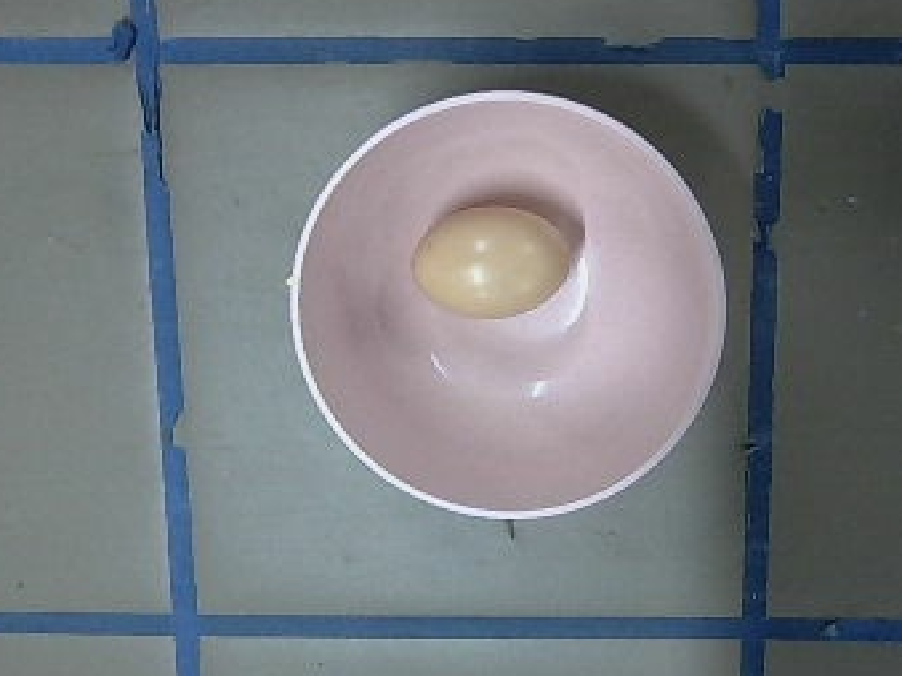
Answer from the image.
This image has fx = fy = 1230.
- Which would take fewer copies to span the length of a table: the pink bowl located at [533, 413] or the egg located at [485, 262]?
- The pink bowl.
- If each were laid down on its own shelf, which would need the longer shelf, the egg located at [485, 262] or the pink bowl located at [533, 413]?
- The pink bowl.
